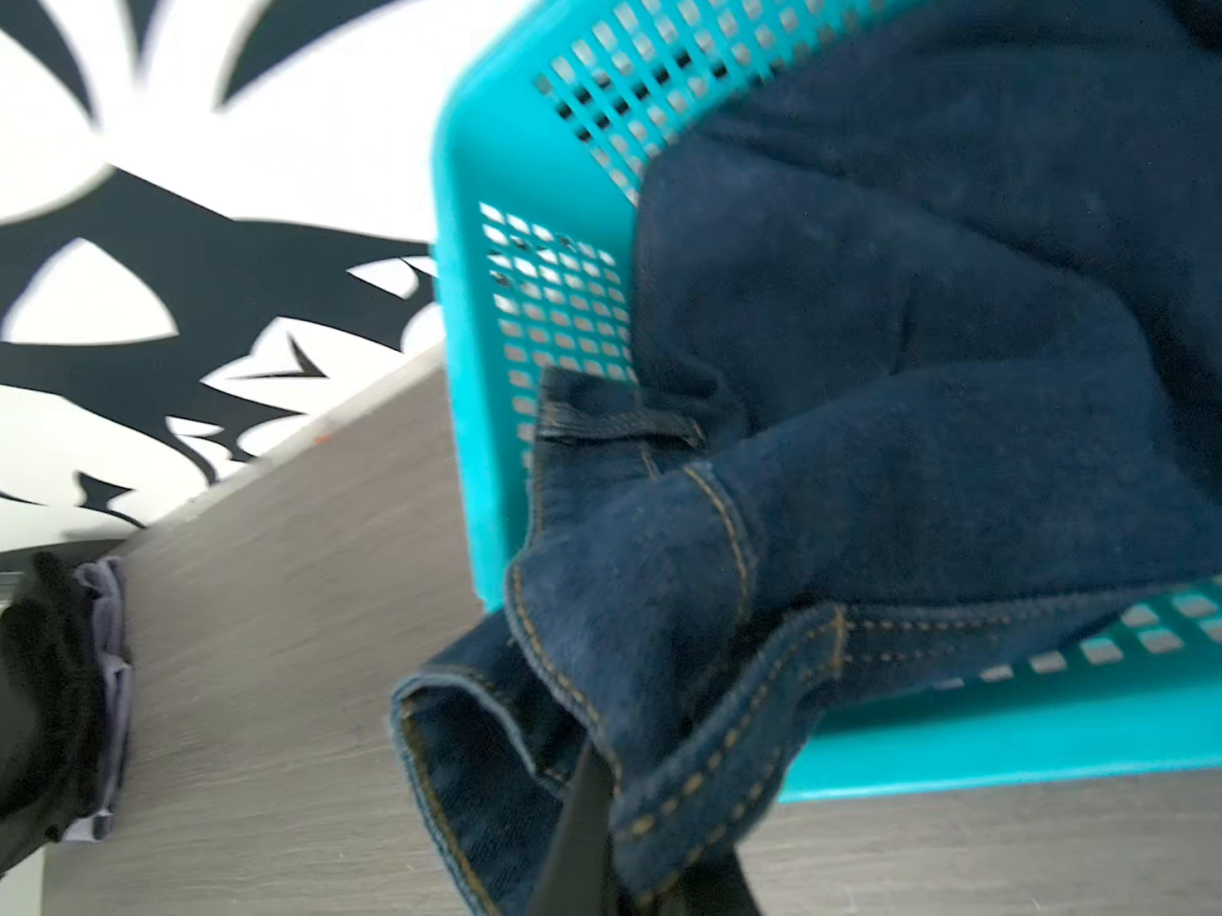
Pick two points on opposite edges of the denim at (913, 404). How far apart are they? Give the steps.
Real size ~ 21.6 cm
Opposite edges: (739, 99), (1053, 648)
Size in pixels = sqrt((1053 - 739)**2 + (648 - 99)**2) = 632 px
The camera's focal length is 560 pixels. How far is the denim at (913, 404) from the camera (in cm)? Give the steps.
Distance from the camera = focal length * real size / size in pixels = 560 * 21.6 / 632 = 19.1 cm
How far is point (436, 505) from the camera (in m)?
0.38
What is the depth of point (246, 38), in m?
0.21
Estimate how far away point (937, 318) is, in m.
0.19
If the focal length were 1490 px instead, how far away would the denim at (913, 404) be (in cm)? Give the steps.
Distance from the camera = focal length * real size / size in pixels = 1490 * 21.6 / 632 = 50.9 cm
